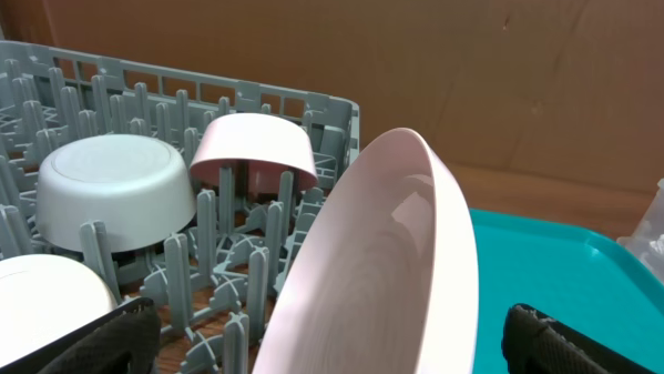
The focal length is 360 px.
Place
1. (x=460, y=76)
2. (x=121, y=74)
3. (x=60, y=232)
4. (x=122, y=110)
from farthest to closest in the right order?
(x=460, y=76) → (x=121, y=74) → (x=122, y=110) → (x=60, y=232)

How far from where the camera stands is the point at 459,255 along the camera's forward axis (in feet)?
0.288

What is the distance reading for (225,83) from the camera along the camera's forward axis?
0.483m

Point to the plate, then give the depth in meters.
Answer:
[388, 266], 0.160 meters

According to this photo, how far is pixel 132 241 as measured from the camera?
10.19 inches

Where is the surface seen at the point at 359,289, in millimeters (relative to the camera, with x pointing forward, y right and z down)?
(176, 14, 50)

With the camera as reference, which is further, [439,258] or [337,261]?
[337,261]

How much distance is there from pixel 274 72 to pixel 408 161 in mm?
464

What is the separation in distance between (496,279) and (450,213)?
1.052ft

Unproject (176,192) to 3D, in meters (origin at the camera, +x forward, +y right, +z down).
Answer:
(0.281, -0.121, 0.004)

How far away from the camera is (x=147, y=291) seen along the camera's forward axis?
0.264m

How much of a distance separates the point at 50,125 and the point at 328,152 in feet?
1.212

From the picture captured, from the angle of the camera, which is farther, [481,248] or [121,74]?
[121,74]

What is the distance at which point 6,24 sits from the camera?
0.547 metres

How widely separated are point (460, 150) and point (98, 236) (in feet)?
1.798

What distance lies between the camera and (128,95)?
45.1 cm

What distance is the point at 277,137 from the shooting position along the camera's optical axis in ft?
0.997

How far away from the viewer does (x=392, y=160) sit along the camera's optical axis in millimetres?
162
